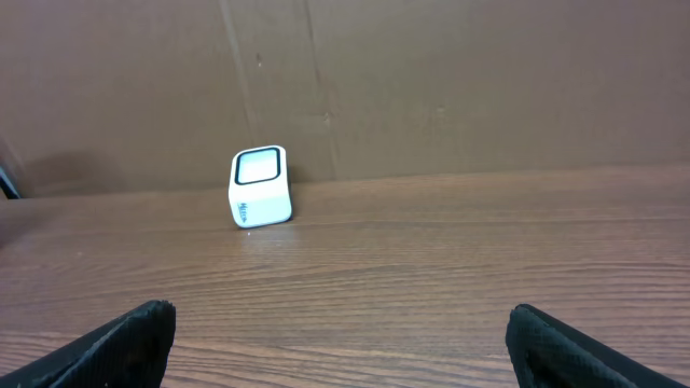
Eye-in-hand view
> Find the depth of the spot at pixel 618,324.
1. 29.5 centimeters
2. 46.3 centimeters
1
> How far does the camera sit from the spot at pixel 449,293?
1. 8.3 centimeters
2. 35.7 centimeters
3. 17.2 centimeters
2
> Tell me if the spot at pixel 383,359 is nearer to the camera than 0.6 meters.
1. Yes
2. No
1
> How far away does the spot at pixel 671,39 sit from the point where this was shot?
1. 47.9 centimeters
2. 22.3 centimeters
1
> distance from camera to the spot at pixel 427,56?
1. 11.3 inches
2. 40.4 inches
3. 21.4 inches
3
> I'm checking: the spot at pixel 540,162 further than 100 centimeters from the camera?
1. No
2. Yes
1
